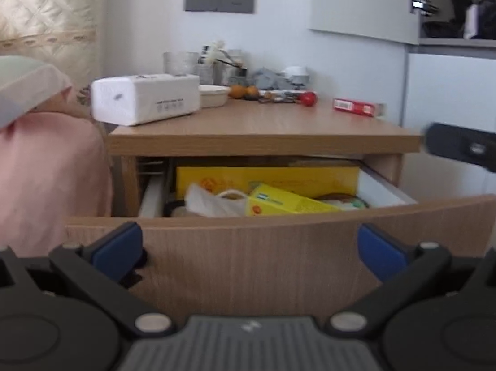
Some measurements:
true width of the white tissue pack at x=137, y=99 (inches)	2
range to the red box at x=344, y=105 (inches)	23
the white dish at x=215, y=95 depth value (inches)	22
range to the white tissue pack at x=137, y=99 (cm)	37
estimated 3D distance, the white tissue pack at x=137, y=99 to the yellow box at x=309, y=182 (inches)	10
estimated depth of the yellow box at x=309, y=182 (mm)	470
